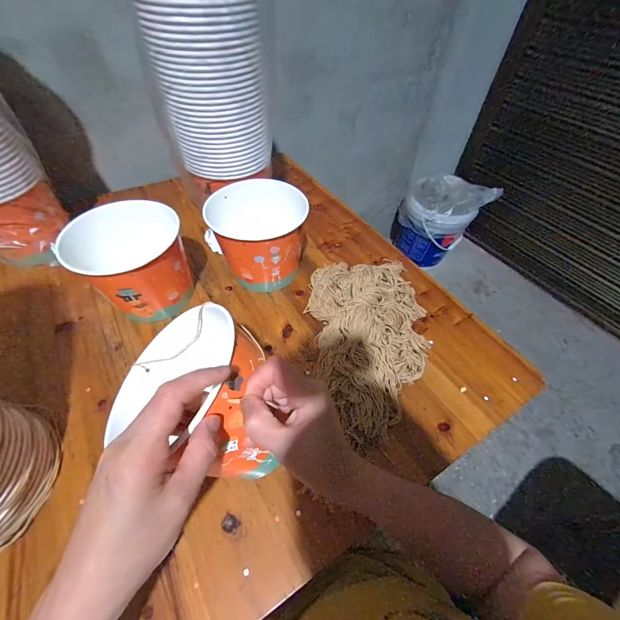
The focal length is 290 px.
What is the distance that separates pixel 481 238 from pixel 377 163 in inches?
30.67

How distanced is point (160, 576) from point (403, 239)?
146.5cm

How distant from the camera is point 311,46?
84.9cm

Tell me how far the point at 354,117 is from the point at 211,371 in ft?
3.61

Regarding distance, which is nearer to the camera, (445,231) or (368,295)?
(368,295)

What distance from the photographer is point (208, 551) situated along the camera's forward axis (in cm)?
31.5

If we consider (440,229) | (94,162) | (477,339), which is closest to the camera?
(477,339)

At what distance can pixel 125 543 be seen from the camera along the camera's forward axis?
0.16 metres

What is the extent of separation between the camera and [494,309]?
1.42m

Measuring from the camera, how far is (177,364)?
13.87 inches

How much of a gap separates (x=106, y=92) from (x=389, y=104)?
882 mm

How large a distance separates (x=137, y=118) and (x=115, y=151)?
0.10 metres

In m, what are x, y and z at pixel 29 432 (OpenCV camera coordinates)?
(-0.331, 0.145, 0.341)

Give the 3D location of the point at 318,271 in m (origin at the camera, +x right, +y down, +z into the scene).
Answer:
(0.016, -0.071, 0.537)

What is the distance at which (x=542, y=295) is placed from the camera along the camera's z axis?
1.39 m

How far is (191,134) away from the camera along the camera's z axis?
0.48 metres

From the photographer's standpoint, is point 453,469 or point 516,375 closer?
point 516,375

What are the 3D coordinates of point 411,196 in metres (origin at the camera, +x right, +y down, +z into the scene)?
(0.465, -0.518, 1.319)

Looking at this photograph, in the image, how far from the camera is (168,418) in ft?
0.58

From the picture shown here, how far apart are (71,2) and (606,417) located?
1.91m

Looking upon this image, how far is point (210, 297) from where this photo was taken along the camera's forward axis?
52.8 centimetres

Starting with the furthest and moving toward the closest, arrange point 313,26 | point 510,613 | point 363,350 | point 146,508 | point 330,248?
1. point 313,26
2. point 330,248
3. point 363,350
4. point 510,613
5. point 146,508

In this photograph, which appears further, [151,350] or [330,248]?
[330,248]
